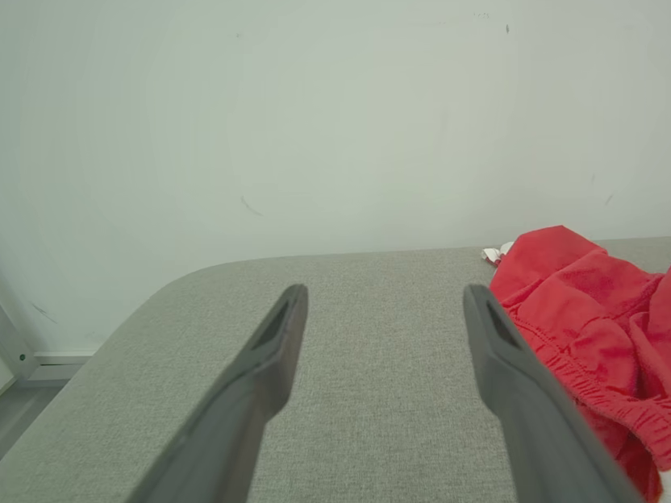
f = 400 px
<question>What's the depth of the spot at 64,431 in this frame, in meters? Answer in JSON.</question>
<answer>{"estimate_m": 0.297}</answer>
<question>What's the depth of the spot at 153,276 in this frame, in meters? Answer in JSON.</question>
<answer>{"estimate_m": 0.719}</answer>
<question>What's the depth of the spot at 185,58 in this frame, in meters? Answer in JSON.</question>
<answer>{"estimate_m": 0.563}</answer>
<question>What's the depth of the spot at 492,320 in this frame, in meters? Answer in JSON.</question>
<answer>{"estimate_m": 0.088}</answer>
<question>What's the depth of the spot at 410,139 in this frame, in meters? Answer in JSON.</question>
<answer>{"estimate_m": 0.565}</answer>
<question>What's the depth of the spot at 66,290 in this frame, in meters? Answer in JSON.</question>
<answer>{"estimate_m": 0.757}</answer>
